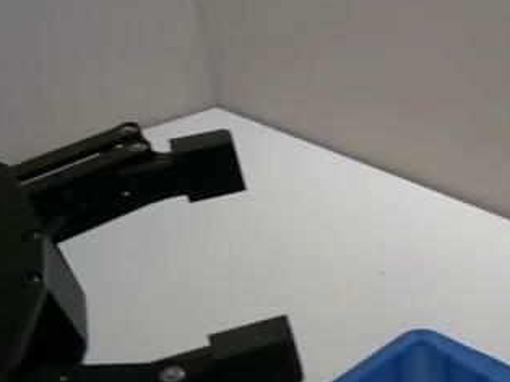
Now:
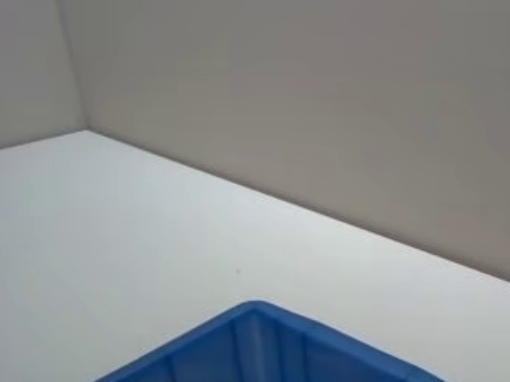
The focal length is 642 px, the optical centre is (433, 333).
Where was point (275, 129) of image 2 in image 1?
[417, 108]
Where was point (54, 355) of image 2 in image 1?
hidden
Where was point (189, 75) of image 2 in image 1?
[324, 50]
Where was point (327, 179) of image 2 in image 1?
[474, 165]
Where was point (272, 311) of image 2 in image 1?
[442, 344]
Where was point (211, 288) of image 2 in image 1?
[355, 292]
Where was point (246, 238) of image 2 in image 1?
[387, 232]
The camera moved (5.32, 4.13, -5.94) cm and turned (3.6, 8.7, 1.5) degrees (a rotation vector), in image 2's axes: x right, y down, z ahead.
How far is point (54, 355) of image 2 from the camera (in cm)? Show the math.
Match in image 1: hidden, so can't triangulate
Estimated depth ≈ 47.2 cm
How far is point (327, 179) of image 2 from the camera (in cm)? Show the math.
Match in image 1: (474, 165)
Lens distortion: small
Corrected for the turn = (474, 165) rotated by (-3.6, -8.7, -1.5) degrees = (373, 207)
Disparity in x = 373 - 327 = 46 px
Pixels from centre = 373 - 433 = -60 px
Depth = (focal length · move right - pixels from centre · move ahead) / disparity = (642 · 5.32 - (-60) · (-5.94)) / 46 = (3415.44 - 356.4) / 46 = 3059.04 / 46 = 66.5 cm
